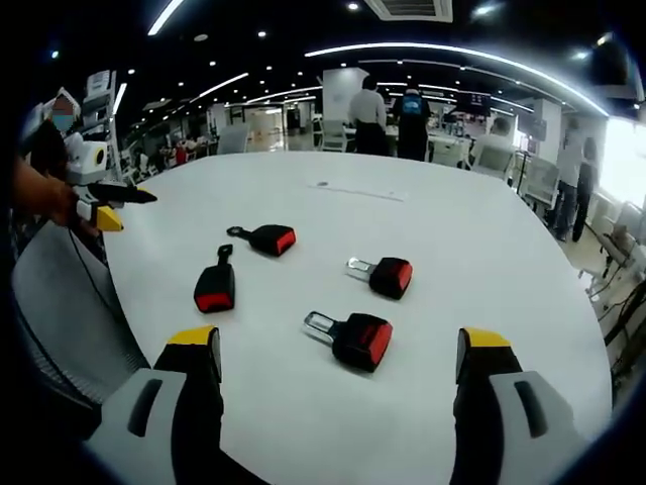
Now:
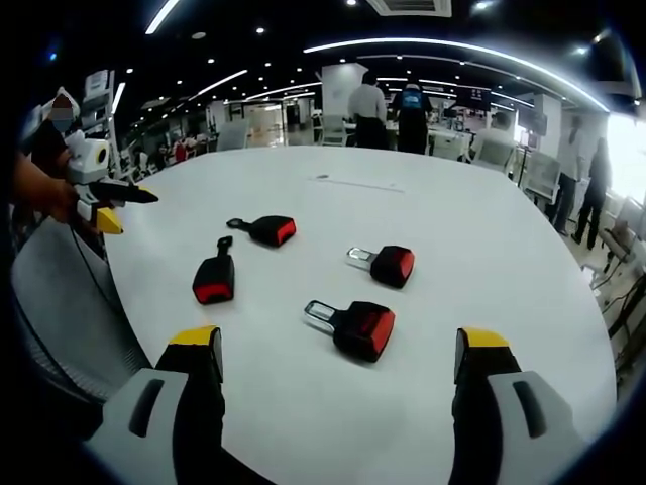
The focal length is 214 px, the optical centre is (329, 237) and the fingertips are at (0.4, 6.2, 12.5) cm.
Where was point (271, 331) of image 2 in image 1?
[271, 341]
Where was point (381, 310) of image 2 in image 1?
[378, 322]
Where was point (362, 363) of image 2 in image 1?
[360, 373]
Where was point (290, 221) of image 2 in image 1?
[290, 231]
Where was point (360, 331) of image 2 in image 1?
[359, 343]
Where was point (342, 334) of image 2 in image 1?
[341, 345]
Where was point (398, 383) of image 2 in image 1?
[395, 392]
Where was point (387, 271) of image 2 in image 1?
[385, 282]
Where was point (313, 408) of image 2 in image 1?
[311, 415]
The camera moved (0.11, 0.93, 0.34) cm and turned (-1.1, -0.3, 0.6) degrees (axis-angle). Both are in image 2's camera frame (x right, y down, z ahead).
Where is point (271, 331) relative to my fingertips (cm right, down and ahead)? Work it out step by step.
Match in image 1: (271, 341)
Lens distortion: too large to triangulate
Depth ≈ 20.5 cm
Right of the camera ≈ -6.2 cm
Down from the camera ≈ 10.0 cm
Offset = (right, down, depth) − fingertips = (-6.2, 10.0, 20.5) − (0.4, 6.2, 12.5) = (-6.6, 3.8, 8.0) cm
Would the fingertips close on that exact spot? no
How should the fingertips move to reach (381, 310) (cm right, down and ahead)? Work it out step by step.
Match in image 1: (378, 322)
Lens distortion: small
Corrected for the turn = (378, 322) rotated by (1.1, 0.3, -0.6) degrees = (380, 317)
Disparity in y = 317 − 310 = 7 px, too small to triangulate
Depth ≈ 19.2 cm
Right of the camera ≈ 4.9 cm
Down from the camera ≈ 7.0 cm
Offset = (right, down, depth) − fingertips = (4.9, 7.0, 19.2) − (0.4, 6.2, 12.5) = (4.5, 0.8, 6.7) cm
Would the fingertips close on that exact spot? no
